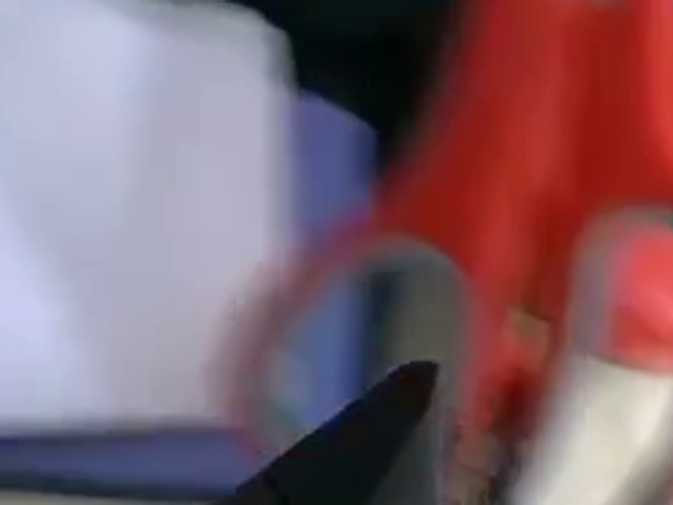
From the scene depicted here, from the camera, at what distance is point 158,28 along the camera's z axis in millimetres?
164

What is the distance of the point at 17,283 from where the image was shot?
146 millimetres

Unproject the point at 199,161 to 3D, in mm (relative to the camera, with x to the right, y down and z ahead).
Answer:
(-23, -16, 164)

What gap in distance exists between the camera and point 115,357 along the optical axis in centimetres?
15.0

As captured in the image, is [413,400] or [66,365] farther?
[66,365]

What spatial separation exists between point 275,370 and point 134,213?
0.036 m

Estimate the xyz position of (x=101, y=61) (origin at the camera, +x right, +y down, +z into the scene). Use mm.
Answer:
(-38, -32, 158)

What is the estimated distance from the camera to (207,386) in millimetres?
155

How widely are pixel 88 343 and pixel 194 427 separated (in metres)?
0.021

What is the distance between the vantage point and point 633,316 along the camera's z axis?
0.623 ft

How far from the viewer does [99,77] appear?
0.515 feet

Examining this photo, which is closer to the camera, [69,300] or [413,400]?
[413,400]

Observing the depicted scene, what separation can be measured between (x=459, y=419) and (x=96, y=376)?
0.189ft

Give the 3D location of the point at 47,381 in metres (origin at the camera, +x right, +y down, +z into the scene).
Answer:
(-0.043, 0.020, 0.145)

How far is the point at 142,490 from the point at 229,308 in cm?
3.3

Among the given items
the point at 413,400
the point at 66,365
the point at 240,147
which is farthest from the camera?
the point at 240,147

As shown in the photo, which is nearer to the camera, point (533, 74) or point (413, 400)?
point (413, 400)

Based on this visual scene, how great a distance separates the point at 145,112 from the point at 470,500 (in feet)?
0.279

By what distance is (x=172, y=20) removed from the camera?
16.5cm

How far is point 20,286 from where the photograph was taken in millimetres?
146

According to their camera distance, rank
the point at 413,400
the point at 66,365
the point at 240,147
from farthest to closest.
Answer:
the point at 240,147 > the point at 66,365 > the point at 413,400

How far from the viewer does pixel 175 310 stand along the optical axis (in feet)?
0.513

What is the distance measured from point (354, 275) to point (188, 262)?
29 mm
